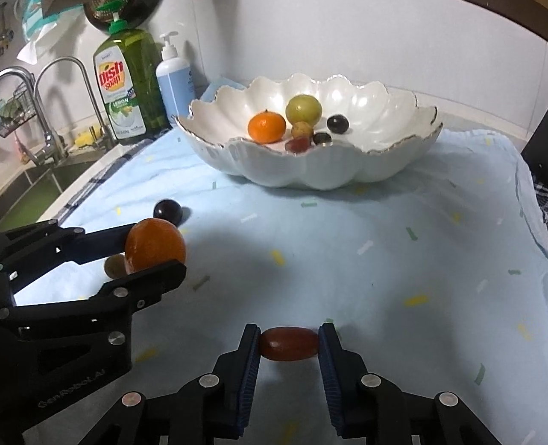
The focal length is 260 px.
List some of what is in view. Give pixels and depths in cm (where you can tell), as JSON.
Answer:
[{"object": "small red oblong fruit", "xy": [289, 343], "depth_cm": 10.7}, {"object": "sink", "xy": [29, 188]}, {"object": "small brownish fruit", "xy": [114, 266], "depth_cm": 17.8}]

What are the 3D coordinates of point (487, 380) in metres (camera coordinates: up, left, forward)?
(-0.086, -0.124, 0.093)

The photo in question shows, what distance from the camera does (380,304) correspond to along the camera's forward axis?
0.479 feet

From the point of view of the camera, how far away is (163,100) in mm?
407

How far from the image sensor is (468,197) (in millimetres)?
219

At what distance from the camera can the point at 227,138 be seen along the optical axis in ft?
1.04

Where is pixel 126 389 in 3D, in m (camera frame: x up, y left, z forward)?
(-0.096, 0.092, 0.117)

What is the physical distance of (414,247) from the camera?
17.8 cm

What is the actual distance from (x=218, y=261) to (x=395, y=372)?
138 mm

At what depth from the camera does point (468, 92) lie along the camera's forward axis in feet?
0.98

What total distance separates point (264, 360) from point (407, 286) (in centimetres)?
10.2

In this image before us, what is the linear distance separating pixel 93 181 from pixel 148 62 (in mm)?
218

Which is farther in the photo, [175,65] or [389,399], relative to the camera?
[175,65]

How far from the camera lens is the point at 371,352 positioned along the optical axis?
12.4 cm

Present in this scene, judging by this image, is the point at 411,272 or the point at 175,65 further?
the point at 175,65

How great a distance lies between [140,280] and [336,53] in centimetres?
40.5

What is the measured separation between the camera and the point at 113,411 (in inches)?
1.97

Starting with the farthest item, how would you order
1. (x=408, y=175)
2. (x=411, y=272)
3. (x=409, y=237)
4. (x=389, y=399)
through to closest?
(x=408, y=175)
(x=409, y=237)
(x=411, y=272)
(x=389, y=399)
